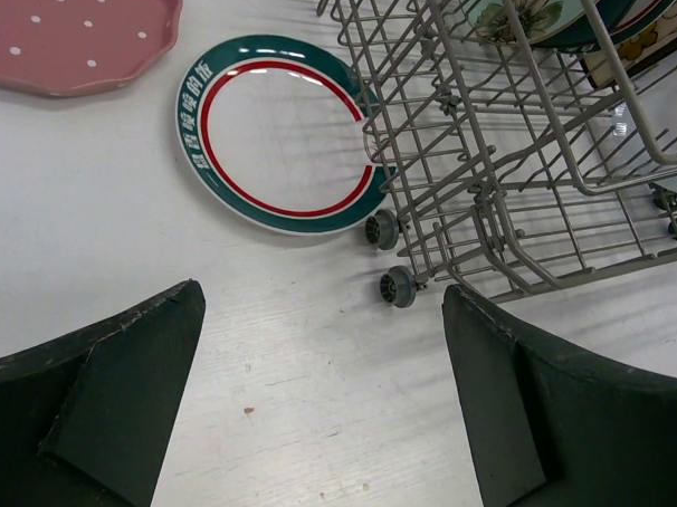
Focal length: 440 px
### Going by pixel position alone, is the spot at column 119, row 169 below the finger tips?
no

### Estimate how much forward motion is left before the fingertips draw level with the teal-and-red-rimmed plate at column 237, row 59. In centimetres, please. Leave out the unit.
29.3

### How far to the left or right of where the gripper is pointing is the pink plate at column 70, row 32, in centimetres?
left by 20.7

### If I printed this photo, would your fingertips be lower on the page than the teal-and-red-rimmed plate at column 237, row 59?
yes

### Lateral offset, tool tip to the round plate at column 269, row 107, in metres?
left by 0.058

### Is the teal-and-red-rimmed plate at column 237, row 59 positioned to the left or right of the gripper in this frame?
left

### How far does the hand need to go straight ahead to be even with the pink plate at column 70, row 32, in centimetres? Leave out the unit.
26.3

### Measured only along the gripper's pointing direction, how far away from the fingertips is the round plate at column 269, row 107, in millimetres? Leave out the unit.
266

